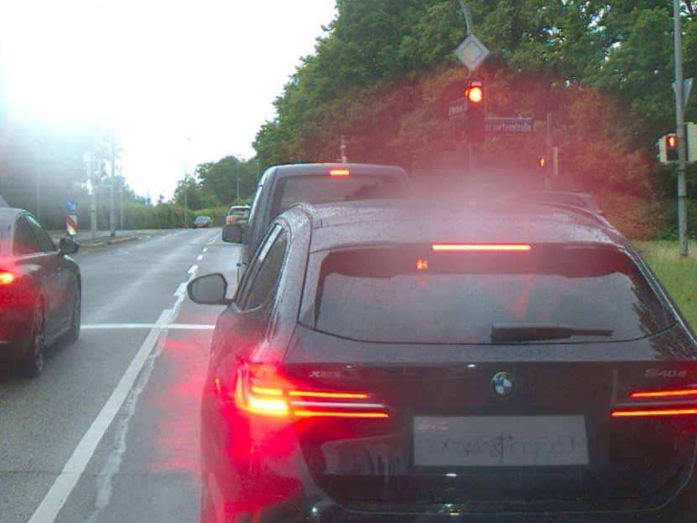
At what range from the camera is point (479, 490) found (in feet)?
13.7

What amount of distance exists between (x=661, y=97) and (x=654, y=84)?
69 cm

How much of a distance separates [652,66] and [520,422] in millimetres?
48114

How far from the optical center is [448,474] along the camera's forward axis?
4.20 metres

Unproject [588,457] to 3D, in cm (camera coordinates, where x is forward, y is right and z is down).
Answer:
(423, 74, 57)

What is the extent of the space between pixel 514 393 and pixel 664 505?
23.1 inches

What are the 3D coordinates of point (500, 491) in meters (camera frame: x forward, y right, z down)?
(4.17, 0.46, 0.67)

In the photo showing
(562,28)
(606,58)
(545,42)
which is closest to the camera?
(606,58)

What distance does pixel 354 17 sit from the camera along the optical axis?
6707 centimetres

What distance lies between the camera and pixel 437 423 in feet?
13.5

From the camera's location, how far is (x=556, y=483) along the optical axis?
4221 millimetres

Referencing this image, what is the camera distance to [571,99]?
58009mm

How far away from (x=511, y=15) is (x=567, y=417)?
182 feet

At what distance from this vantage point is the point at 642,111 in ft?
160

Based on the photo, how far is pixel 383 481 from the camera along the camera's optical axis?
424 centimetres

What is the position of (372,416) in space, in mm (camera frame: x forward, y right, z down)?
(4144, 74, 449)

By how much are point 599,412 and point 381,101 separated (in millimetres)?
60754

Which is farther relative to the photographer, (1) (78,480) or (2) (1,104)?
(2) (1,104)

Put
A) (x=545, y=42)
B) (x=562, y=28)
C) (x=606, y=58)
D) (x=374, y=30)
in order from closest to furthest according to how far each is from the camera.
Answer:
(x=606, y=58)
(x=545, y=42)
(x=562, y=28)
(x=374, y=30)

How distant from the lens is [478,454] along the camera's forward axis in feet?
13.7

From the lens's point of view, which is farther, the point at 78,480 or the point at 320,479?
the point at 78,480

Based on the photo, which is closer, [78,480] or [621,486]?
[621,486]

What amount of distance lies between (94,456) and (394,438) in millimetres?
4279
